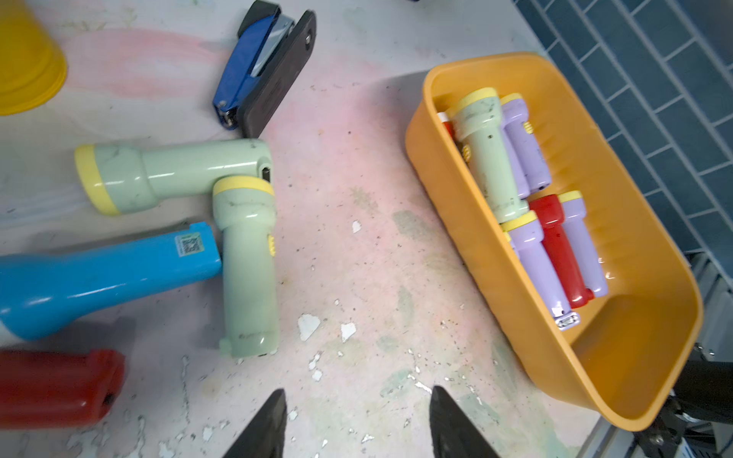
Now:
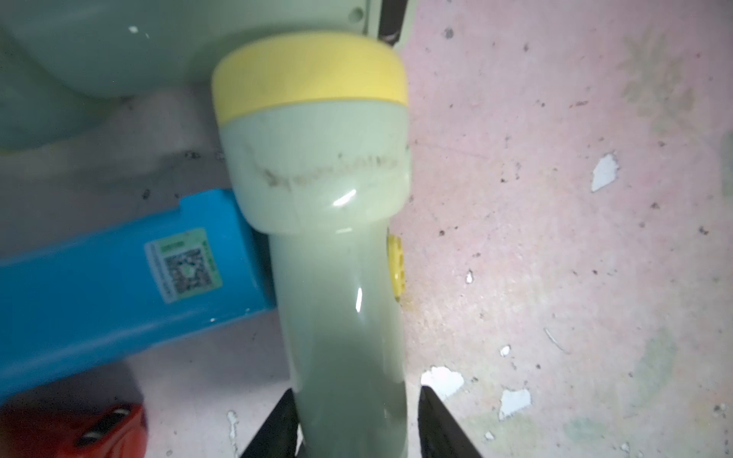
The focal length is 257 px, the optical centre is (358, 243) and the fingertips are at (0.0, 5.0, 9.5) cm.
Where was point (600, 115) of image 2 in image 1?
[348, 208]
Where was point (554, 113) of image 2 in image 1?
[332, 208]
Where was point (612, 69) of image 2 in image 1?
[348, 196]
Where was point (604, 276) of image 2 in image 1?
[369, 264]
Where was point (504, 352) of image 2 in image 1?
[336, 303]
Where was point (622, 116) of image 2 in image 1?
[356, 209]
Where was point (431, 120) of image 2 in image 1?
[286, 210]
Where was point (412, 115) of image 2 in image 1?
[278, 208]
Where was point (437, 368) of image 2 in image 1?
[305, 315]
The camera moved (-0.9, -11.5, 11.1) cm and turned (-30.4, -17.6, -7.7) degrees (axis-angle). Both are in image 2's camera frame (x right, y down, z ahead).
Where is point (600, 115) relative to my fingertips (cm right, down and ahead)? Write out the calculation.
Match in image 1: (348, 208)
Lens distortion: small
Corrected for the turn = (348, 208) rotated by (30.4, 17.6, 7.7) degrees = (457, 39)
Shift in x = 457 − 600 = -143 px
Pixels from centre = 457 − 358 = 99 px
Depth = (focal length × move right − pixels from centre × move ahead) / shift = (257 × (-0.9) − 99 × 11.1) / (-143) = (-231.3 − 1098.9) / (-143) = -1330.2 / (-143) = 9.3 cm
Right of the camera ≈ 8.8 cm
Down from the camera ≈ -4.4 cm
Offset = (right, down, depth) − fingertips = (8.8, -4.4, 9.3) − (0.0, 5.0, 9.5) = (8.8, -9.4, -0.2) cm
Between the fingers? no
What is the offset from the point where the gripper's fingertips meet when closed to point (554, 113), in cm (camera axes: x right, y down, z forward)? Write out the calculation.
Match in image 1: (332, 208)
Lens distortion: small
Corrected for the turn = (332, 208) rotated by (30.4, 17.6, 7.7) degrees = (435, 39)
Shift in x = 435 − 554 = -119 px
Pixels from centre = 435 − 358 = 77 px
Depth = (focal length × move right − pixels from centre × move ahead) / shift = (257 × (-0.9) − 77 × 11.1) / (-119) = (-231.3 − 854.7) / (-119) = -1086 / (-119) = 9.1 cm
Right of the camera ≈ 7.0 cm
Down from the camera ≈ -4.4 cm
Offset = (right, down, depth) − fingertips = (7.0, -4.4, 9.1) − (0.0, 5.0, 9.5) = (7.0, -9.4, -0.4) cm
Between the fingers? no
